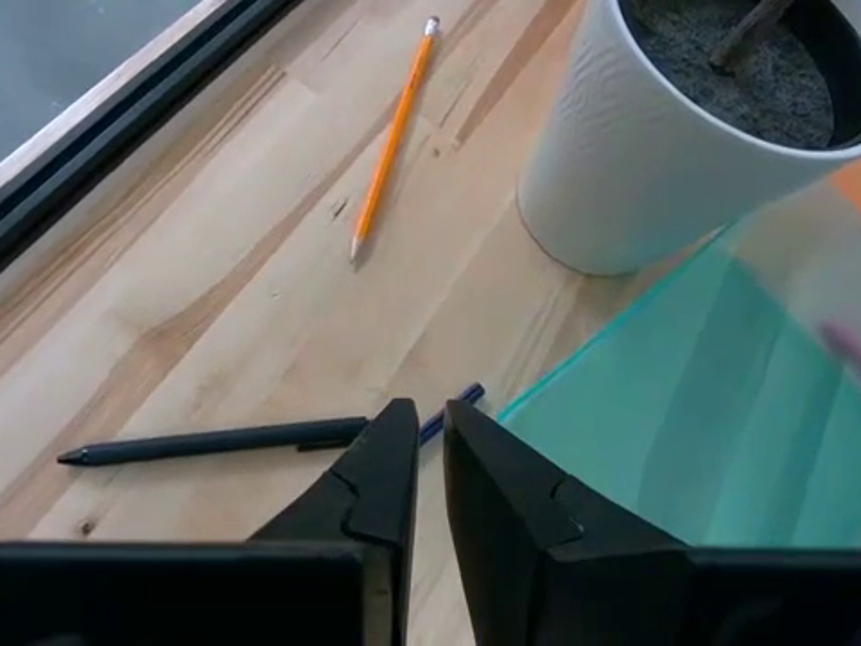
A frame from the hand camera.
### Describe the move, relative to the hand, that would put the fingertips at the white pot at (646, 173). [centimetres] Reply in plain English.
Should be 10 cm right, 3 cm up and 15 cm forward.

### End effector frame, image vertical: up or down toward the orange pencil at (411, 83)? Reply in plain English.
Up, as the camera sees it.

### how far forward must the claw go to be level with the orange pencil at (411, 83)
[centimetres] Reply in plain English.
Roughly 29 cm ahead of the tips.

